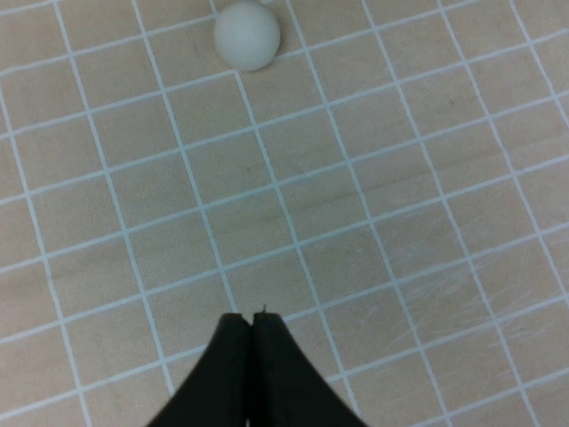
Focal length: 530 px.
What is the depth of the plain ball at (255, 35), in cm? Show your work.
Physical span ≈ 3.9 cm
Endpoints: (214, 35), (280, 35)
Span in the image = 280 - 214 = 66 px
Depth = focal length × physical span / span in the image = 530 × 3.9 / 66 = 31.3 cm
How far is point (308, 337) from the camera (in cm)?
30.9
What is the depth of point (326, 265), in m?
0.318
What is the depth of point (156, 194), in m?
0.321
